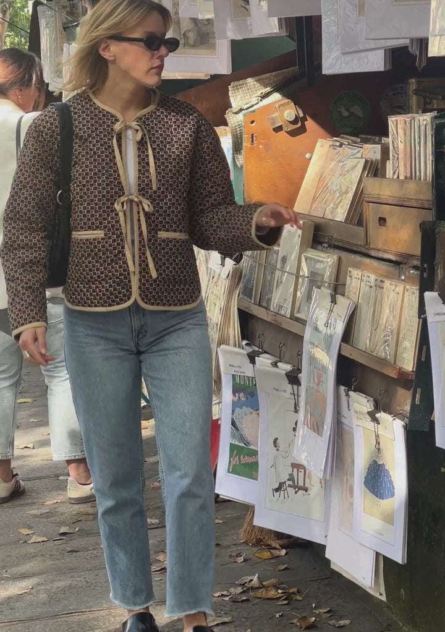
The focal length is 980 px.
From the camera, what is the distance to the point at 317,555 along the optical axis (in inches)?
147

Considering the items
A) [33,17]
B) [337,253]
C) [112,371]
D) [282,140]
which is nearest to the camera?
[112,371]

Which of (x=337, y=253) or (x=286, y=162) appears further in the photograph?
(x=286, y=162)

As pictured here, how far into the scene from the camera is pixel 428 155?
2904mm

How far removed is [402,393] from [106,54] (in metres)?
1.30

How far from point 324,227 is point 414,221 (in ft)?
2.21

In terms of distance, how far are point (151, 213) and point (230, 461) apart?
147cm

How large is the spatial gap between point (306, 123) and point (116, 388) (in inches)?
69.0

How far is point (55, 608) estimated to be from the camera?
11.2 feet

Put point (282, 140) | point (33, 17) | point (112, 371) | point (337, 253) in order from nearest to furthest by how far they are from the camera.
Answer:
1. point (112, 371)
2. point (337, 253)
3. point (282, 140)
4. point (33, 17)

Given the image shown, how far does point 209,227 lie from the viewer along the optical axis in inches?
111

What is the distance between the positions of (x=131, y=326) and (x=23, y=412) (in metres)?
4.02

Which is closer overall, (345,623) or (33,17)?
(345,623)

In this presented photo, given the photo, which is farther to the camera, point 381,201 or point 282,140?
point 282,140

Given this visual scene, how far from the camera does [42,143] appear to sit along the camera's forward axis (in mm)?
2676

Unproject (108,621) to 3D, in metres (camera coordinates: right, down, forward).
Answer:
(-0.39, 1.03, 3.31)

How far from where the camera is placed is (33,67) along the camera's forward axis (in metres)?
4.45

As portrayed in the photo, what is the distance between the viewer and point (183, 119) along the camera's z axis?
277 centimetres

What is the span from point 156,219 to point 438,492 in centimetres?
114

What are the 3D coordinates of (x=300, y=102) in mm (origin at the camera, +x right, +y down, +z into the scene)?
(325, -891, 4082)

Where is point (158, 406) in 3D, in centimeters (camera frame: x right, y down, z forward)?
(-19, 26, 283)

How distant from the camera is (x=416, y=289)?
111 inches

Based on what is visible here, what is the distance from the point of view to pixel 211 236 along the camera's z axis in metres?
2.83
